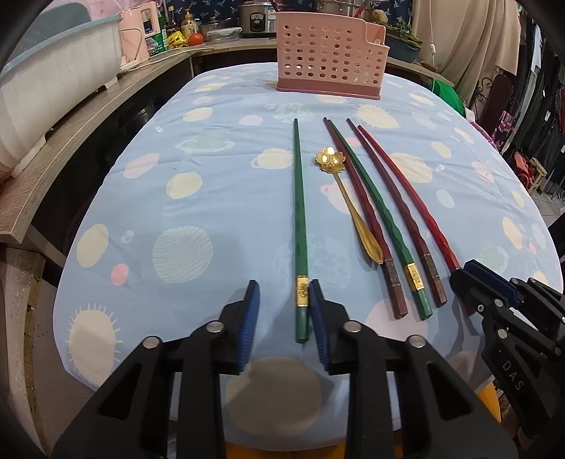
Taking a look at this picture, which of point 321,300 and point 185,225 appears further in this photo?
point 185,225

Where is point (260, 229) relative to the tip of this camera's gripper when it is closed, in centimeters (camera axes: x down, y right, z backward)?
(-3.4, -1.6, -2.4)

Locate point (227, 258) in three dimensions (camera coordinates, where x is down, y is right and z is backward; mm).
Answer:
(20, -37, -141)

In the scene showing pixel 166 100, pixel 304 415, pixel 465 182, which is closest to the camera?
pixel 304 415

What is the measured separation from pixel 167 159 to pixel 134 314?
6.53 inches

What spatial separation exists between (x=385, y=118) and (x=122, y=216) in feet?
1.148

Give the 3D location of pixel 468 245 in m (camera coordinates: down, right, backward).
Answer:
(0.015, 0.169, -0.144)

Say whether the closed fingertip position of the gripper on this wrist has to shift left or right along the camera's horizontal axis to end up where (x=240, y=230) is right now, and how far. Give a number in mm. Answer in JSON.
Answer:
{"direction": "left", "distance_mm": 30}

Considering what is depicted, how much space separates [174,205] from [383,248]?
169 millimetres

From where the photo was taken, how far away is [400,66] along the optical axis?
2.078 ft

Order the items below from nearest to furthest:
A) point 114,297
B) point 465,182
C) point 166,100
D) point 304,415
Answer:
point 304,415
point 114,297
point 465,182
point 166,100

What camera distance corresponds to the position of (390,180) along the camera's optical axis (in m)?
0.182

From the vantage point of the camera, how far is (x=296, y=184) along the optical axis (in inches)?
7.07

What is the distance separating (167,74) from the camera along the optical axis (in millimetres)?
493

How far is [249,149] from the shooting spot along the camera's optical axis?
210 mm

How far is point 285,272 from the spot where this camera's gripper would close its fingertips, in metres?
0.010

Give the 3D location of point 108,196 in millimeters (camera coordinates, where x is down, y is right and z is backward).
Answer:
(-36, -191, -178)

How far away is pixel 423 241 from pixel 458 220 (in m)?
0.065

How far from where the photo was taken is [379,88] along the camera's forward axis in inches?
11.73

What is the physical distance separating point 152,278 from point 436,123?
1.464 feet

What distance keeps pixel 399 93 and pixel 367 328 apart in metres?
0.488

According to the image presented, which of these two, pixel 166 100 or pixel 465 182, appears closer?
pixel 465 182

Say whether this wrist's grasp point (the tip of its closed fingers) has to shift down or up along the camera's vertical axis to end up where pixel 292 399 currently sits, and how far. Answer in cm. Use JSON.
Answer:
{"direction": "down", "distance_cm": 5.8}

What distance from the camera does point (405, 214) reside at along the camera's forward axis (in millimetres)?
159

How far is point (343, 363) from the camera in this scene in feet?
0.211

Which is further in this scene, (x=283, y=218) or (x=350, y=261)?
(x=283, y=218)

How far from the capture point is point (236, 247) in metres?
0.147
